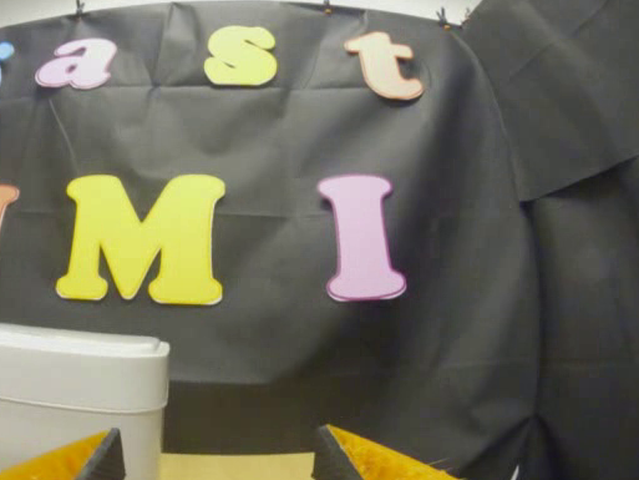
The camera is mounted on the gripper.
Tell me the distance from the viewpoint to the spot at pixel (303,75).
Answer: 37.6 in
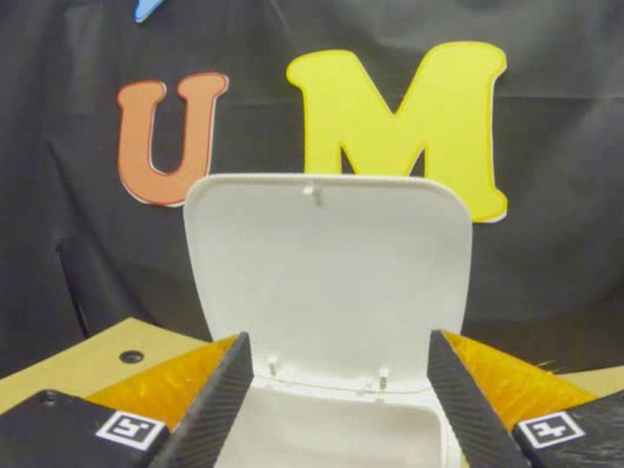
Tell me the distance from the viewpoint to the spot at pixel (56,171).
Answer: 35.4 in
